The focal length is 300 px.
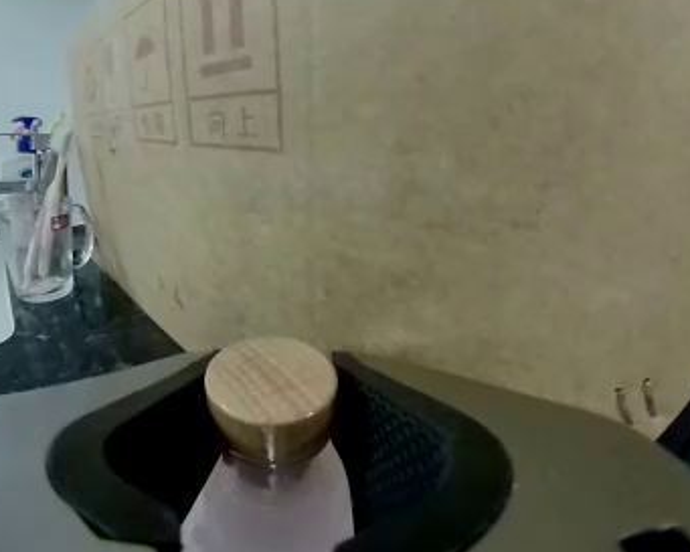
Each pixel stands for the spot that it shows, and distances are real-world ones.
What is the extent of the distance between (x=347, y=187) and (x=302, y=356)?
0.053m

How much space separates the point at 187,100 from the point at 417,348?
13.2 cm

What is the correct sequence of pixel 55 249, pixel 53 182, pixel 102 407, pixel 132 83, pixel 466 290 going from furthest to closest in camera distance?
pixel 55 249
pixel 53 182
pixel 132 83
pixel 466 290
pixel 102 407

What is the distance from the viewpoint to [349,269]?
102 mm

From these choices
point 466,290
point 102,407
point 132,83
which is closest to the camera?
point 102,407

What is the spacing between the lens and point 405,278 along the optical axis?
93mm

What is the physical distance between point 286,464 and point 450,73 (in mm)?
113

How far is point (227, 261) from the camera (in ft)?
0.450

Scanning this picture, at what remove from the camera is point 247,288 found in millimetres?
137

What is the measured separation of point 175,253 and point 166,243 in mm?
10

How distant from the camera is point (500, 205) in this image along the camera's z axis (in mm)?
70

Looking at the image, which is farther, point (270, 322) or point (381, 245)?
point (270, 322)

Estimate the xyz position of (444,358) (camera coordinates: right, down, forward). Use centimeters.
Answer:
(3.1, 2.7, 10.0)

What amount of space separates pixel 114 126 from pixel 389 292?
0.209 meters

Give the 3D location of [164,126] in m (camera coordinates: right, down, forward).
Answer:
(-0.088, -0.071, 0.121)

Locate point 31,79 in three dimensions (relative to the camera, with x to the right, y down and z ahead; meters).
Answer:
(-2.093, -1.215, 1.115)

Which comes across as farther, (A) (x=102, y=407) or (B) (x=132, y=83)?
(B) (x=132, y=83)

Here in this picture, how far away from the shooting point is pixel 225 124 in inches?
3.90

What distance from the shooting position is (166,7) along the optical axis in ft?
0.278

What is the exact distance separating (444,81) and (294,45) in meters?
0.045

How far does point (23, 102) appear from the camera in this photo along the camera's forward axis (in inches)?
44.71

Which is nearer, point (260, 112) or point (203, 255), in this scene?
point (260, 112)

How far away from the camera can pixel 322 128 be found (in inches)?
3.21
